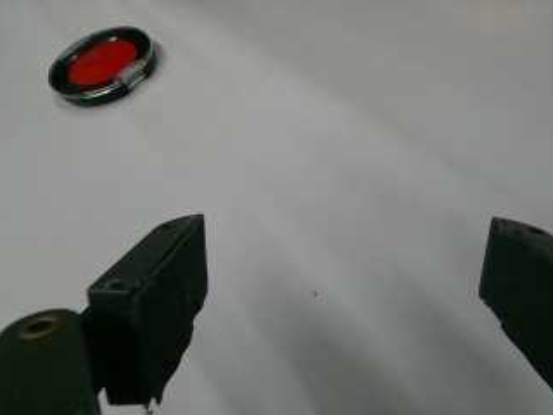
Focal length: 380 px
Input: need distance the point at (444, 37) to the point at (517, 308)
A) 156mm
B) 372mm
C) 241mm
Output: A) 156mm
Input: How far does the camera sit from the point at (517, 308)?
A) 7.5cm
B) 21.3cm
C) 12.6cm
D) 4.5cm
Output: A) 7.5cm
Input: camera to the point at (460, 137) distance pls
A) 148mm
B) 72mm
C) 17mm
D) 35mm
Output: A) 148mm
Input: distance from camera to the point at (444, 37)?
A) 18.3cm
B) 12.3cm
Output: A) 18.3cm
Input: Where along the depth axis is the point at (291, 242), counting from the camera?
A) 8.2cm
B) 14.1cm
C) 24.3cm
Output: B) 14.1cm
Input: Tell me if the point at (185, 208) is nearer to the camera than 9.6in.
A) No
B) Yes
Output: B) Yes
